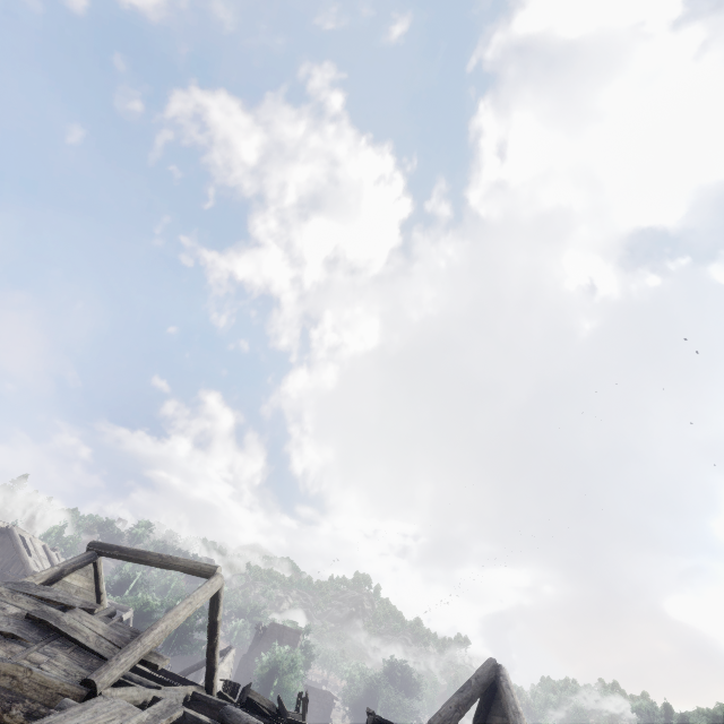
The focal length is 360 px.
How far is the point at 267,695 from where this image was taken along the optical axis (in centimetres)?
3456

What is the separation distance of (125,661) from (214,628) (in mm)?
5280

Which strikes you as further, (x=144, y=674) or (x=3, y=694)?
(x=144, y=674)

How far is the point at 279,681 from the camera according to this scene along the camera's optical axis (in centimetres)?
3550

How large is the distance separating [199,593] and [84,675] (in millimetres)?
3523

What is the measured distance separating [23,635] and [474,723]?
12.6 meters

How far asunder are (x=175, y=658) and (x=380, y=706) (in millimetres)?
25148

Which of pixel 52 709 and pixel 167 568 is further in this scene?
pixel 167 568

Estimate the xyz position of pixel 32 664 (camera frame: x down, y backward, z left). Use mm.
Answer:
(6358, -7605, 6928)

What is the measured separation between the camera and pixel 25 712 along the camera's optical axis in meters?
6.82

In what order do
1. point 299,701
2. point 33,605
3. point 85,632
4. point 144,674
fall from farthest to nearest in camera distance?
1. point 299,701
2. point 144,674
3. point 33,605
4. point 85,632

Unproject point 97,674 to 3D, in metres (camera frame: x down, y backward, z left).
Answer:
(6.39, -7.39, 5.40)

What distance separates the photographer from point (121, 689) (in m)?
7.98

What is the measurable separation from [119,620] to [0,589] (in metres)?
3.22

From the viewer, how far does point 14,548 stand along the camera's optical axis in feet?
101

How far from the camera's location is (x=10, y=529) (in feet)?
104

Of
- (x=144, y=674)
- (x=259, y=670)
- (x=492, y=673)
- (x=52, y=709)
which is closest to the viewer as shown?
(x=52, y=709)

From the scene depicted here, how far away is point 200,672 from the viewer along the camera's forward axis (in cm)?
4419

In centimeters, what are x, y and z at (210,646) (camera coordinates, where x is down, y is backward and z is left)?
(1001, -1274, 532)

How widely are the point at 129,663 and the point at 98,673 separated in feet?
2.32

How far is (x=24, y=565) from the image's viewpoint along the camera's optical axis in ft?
98.1

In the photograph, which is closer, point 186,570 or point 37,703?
point 37,703

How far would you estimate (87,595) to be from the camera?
506 inches
